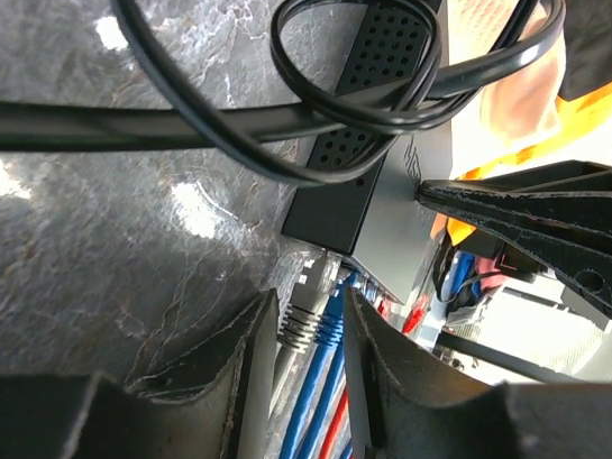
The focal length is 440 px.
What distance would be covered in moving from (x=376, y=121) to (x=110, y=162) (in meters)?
0.05

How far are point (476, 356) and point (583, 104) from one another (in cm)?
449.5

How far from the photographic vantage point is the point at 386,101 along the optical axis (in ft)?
0.23

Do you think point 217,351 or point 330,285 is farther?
point 330,285

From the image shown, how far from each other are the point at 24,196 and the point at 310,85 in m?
0.05

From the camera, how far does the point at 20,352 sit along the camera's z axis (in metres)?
0.07

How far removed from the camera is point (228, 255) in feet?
0.40

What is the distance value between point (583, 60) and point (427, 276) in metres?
0.29

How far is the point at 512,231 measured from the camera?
18.3cm

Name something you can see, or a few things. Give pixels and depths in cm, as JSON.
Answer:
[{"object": "packed plugs", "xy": [302, 312], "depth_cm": 14.4}, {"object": "switch port", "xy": [330, 245], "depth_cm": 14.0}]

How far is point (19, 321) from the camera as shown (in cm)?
7.1

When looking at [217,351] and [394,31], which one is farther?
[394,31]

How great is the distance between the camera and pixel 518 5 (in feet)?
0.27

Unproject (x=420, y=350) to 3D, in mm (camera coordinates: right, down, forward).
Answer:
(24, 25, 91)

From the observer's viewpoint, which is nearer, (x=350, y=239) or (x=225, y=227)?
(x=225, y=227)

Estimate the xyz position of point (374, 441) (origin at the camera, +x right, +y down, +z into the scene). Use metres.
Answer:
(0.013, 0.039, 0.079)

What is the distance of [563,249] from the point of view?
0.556 ft

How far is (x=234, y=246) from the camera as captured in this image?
0.406ft
